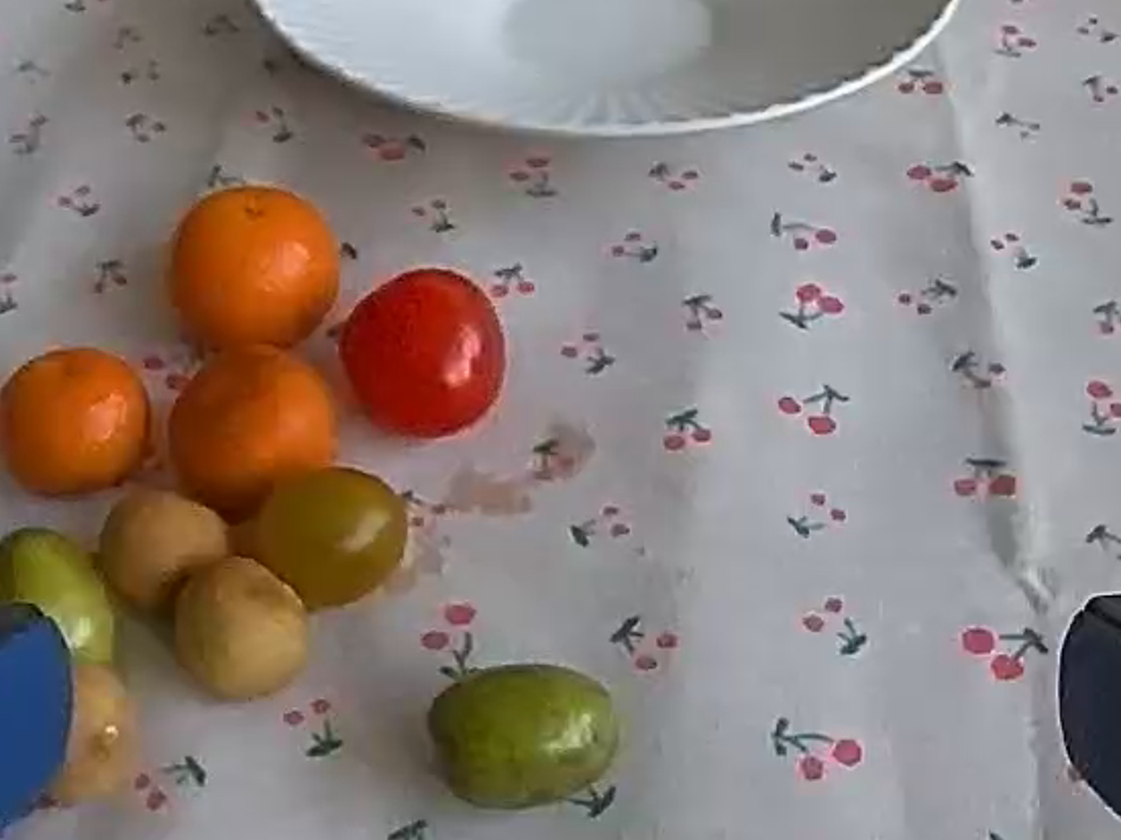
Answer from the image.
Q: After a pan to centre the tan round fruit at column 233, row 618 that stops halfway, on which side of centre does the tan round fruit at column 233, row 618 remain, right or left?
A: Left
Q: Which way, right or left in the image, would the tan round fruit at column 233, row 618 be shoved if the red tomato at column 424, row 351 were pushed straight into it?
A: Left
